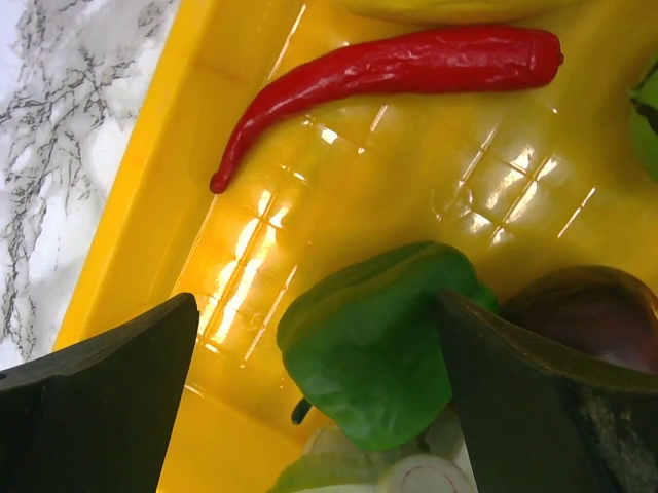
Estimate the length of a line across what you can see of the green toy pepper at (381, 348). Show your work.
Physical size ~ 7.7 cm
Opposite edges: (309, 400), (477, 280)
Apparent size = sqrt((477 - 309)**2 + (400 - 280)**2) = 206 px
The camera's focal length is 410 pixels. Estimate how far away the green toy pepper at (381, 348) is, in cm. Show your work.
Depth = focal length * physical size / apparent size = 410 * 7.7 / 206 = 15.3 cm
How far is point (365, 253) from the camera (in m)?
0.205
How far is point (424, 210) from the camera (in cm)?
19.6
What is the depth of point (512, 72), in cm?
15.0
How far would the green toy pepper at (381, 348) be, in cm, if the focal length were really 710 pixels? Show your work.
Depth = focal length * physical size / apparent size = 710 * 7.7 / 206 = 26.5 cm
